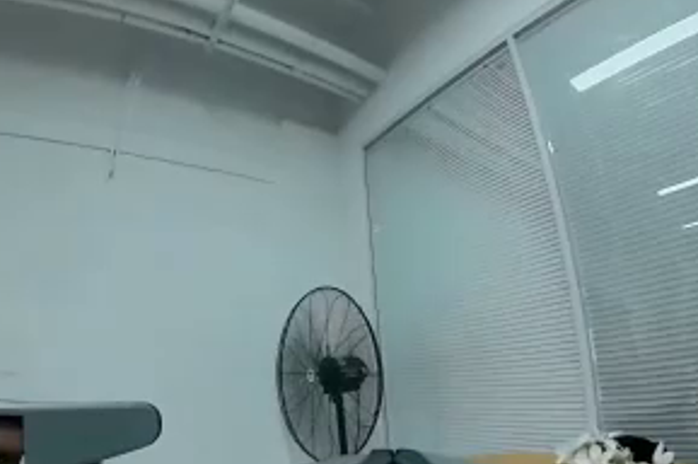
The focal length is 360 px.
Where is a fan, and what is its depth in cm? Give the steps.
Position in the image: (329, 358)
Edges: (276, 373), (380, 373)
Apparent span = 380 − 276 = 104 px
True span ≈ 47.2 cm
Distance from the camera = focal length × true span ÷ apparent span = 360 × 47.2 ÷ 104 = 163.4 cm
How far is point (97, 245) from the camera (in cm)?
143.0
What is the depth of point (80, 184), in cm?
142.7
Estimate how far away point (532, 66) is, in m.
1.37
